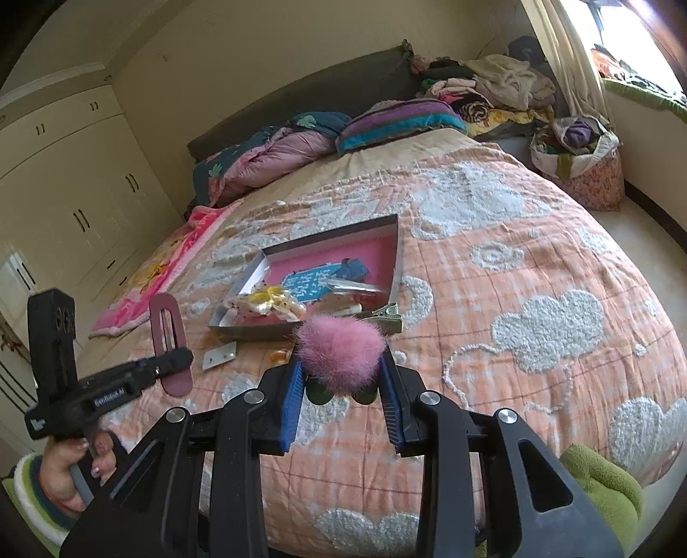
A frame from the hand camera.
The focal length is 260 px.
Is it the case that the pink fluffy pom-pom clip at pixel (x=341, y=354) lies farther from the camera than the point at (x=501, y=117)? Write 1 for yes and 0 for no.
Answer:
0
Tell me how far into the scene the point at (x=270, y=234) sits, measured from the camera.
Answer:
0.694 m
How much extra depth does the point at (x=413, y=366) have over the point at (x=180, y=326)?
Answer:
0.039 m
Measure how far the point at (x=202, y=179) and the pink fluffy pom-pom clip at pixel (x=341, y=354) are from each other.
Answer:
1.621 m
Camera-to-point at (x=456, y=80) range?
Answer:
1.134 m
How far is the point at (x=202, y=179) from where the picture was taken?
Answer:
1.337 m
